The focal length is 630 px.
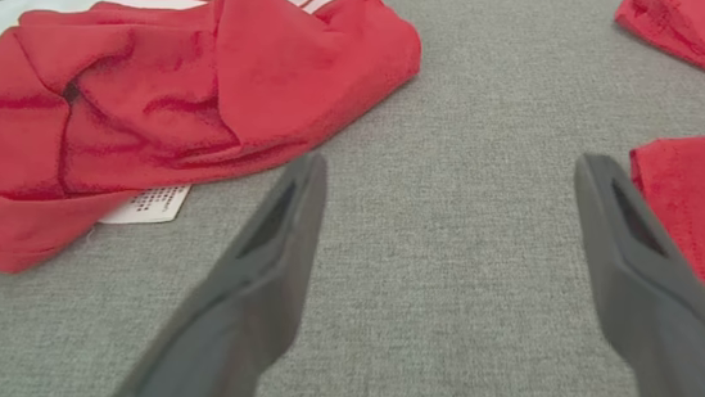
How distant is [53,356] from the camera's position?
0.731 ft

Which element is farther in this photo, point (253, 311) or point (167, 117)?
point (167, 117)

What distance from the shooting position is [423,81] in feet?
0.991

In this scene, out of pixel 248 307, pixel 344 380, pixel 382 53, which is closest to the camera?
pixel 248 307

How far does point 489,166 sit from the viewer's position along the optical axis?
0.843 feet

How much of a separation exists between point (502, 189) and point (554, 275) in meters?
0.042

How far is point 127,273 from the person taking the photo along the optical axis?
9.47 inches

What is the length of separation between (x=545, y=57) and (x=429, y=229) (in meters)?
0.132

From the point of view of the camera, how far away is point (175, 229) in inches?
9.85

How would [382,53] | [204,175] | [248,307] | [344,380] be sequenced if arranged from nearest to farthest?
[248,307], [344,380], [204,175], [382,53]

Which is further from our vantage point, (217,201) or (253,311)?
(217,201)

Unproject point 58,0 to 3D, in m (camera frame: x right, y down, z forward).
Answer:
(-0.172, -0.117, 0.381)

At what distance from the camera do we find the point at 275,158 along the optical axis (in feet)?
0.855

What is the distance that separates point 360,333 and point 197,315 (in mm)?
142

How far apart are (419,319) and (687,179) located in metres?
0.115

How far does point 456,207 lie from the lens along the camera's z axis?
0.244m

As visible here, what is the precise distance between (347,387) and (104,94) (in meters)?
0.146

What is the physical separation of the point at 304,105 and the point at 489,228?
91 millimetres

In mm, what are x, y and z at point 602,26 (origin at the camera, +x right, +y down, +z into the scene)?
(141, -97, 333)

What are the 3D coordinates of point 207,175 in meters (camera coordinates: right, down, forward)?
(-0.056, -0.010, 0.257)

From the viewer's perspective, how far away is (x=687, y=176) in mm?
227

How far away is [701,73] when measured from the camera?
29.4 centimetres
